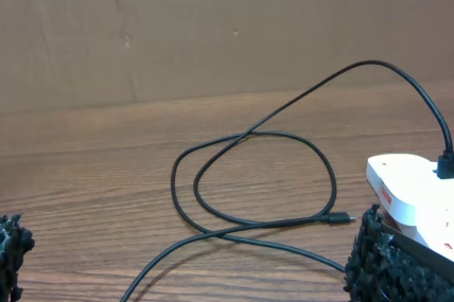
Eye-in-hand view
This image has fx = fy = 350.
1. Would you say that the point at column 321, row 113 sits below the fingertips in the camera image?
No.
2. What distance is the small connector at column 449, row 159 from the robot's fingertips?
~27.4 cm.
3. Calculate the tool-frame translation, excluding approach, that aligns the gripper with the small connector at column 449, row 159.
20.7 cm to the right, 7.9 cm down.
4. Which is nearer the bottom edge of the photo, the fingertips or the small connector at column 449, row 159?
The fingertips.
